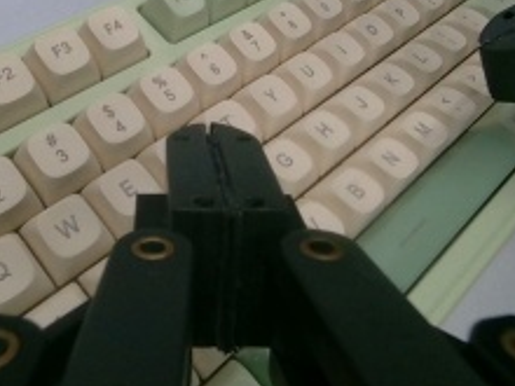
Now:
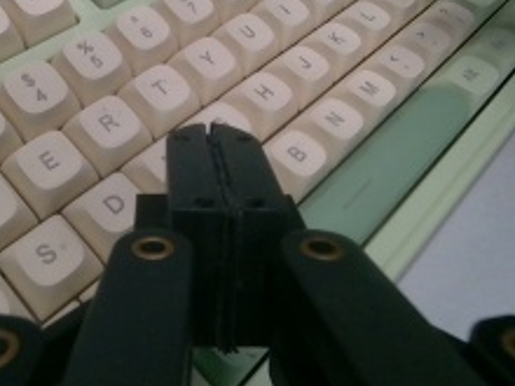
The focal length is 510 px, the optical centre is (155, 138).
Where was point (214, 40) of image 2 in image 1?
[276, 78]
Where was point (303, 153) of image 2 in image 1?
[361, 190]
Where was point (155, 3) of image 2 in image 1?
[221, 40]
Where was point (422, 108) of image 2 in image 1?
[473, 151]
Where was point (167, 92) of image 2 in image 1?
hidden
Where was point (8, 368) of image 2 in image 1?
on the gripper
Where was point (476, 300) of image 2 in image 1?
out of view
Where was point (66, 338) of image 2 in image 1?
on the gripper
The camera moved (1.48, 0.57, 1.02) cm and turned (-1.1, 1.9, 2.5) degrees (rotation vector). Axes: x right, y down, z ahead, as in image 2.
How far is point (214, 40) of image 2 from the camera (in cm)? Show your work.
In image 1: (276, 78)
Lens distortion: small
Without the rotation = (276, 78) rotated by (1.1, -1.9, -2.5) degrees = (256, 64)
Disparity in x = 256 − 214 = 42 px
Pixels from centre = 256 − 155 = 101 px
Depth = (focal length × move right − pixels from centre × move ahead) / disparity = (510 × 1.48 − 101 × 1.02) / 42 = (754.8 − 103.02) / 42 = 651.78 / 42 = 15.5 cm
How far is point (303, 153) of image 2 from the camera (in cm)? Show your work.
In image 1: (361, 190)
Lens distortion: small
Without the rotation = (361, 190) rotated by (1.1, -1.9, -2.5) degrees = (343, 171)
Disparity in x = 343 − 303 = 40 px
Pixels from centre = 343 − 155 = 188 px
Depth = (focal length × move right − pixels from centre × move ahead) / disparity = (510 × 1.48 − 188 × 1.02) / 40 = (754.8 − 191.76) / 40 = 563.04 / 40 = 14.1 cm
